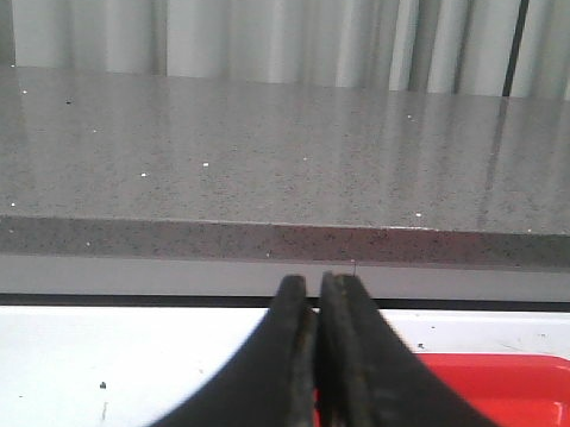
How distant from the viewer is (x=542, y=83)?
1.218m

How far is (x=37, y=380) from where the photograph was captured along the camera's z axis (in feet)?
1.659

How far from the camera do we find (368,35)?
1.149 metres

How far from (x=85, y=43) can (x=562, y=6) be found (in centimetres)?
95.8

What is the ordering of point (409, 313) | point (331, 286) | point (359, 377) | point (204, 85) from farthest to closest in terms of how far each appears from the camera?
point (204, 85), point (409, 313), point (331, 286), point (359, 377)

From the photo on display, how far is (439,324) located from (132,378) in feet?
0.983

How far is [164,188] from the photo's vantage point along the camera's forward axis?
2.092ft

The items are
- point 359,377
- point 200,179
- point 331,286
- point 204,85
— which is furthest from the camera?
point 204,85

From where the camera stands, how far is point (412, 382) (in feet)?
0.261

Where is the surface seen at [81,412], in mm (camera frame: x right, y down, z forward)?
(-156, 153, 474)

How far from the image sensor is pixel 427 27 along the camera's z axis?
1.161 meters

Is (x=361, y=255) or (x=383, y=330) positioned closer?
(x=383, y=330)

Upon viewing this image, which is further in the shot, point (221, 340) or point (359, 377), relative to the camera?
point (221, 340)

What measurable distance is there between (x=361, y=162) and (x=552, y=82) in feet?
2.277

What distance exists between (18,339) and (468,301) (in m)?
0.443

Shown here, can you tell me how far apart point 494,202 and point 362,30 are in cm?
59.8

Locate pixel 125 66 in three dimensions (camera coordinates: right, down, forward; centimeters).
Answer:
(-31.2, -29.0, 116.0)

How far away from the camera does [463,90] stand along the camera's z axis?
1.224m

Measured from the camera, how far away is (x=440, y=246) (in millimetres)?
586

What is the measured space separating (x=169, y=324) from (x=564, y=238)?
1.325ft

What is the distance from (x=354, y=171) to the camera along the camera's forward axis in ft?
2.376

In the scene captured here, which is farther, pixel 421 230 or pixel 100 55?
pixel 100 55

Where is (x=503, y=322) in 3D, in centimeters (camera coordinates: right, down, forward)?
(22.8, 11.4, 60.3)
